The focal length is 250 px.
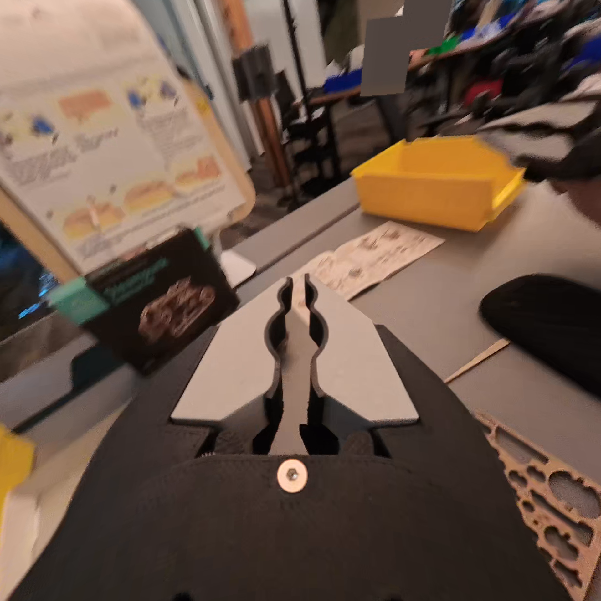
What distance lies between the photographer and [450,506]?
4.6cm

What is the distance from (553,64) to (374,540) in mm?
1251

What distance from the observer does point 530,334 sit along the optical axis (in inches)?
11.14

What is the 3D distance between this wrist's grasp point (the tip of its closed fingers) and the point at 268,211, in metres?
2.774

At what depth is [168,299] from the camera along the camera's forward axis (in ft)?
1.247

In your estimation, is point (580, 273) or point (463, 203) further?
point (463, 203)

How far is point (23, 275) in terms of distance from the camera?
10.637 feet

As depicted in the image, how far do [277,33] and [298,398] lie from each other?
5.887m

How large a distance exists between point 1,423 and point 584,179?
34.15 inches

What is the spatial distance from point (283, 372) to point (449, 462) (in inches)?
11.95

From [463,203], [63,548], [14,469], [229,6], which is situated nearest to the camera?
[63,548]

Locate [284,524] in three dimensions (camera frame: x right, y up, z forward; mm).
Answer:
(-3, -39, 44)

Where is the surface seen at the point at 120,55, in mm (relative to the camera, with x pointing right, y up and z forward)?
(-260, 353, 363)

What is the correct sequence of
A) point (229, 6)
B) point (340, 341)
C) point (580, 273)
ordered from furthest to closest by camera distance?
point (229, 6), point (580, 273), point (340, 341)

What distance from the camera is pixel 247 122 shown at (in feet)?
13.739

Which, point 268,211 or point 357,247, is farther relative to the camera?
point 268,211

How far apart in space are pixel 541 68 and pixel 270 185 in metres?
2.963

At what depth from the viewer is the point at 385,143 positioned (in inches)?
137.48

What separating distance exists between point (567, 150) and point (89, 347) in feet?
2.570

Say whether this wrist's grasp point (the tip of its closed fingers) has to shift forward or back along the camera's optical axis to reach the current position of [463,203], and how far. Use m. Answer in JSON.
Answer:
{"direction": "forward", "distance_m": 0.296}

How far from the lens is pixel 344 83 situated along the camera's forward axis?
6.579 ft

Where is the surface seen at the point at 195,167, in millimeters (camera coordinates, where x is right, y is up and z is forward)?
(-178, 226, 428)

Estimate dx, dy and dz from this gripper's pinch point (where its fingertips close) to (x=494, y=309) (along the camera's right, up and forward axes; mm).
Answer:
(246, -26, 167)

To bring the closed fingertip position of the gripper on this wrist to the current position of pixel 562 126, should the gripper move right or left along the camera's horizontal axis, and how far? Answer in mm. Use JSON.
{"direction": "right", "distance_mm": 292}

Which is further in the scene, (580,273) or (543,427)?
(580,273)

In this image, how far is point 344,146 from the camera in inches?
153.70

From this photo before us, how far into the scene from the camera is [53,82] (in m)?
0.333
